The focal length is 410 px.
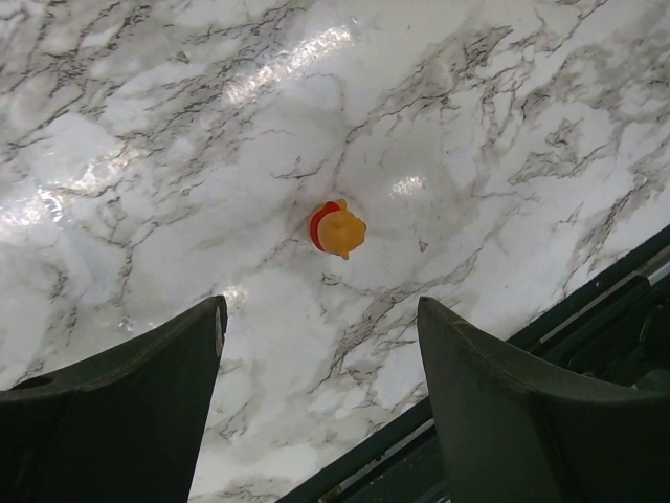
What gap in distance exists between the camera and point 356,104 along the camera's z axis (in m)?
0.248

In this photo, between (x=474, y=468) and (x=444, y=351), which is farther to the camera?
(x=444, y=351)

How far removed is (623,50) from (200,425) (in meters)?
0.369

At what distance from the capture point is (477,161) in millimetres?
282

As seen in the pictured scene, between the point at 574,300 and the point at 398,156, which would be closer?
the point at 398,156

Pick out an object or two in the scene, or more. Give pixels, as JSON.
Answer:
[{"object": "red band", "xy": [327, 210]}]

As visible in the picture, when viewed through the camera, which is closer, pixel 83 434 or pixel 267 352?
pixel 83 434

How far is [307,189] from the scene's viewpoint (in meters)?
0.249

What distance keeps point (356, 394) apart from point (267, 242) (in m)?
0.128

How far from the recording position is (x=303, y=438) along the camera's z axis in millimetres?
286

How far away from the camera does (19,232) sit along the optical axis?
20.8 centimetres

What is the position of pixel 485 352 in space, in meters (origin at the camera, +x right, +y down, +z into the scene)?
(0.033, 0.022, 0.092)

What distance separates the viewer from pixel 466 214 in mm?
288

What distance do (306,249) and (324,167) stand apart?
52mm

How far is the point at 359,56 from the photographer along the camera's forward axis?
0.794 ft

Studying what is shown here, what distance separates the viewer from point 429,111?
0.263 m

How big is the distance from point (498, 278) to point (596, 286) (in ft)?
0.339

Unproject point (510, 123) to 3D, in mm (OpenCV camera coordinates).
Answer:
(120, -93, 283)
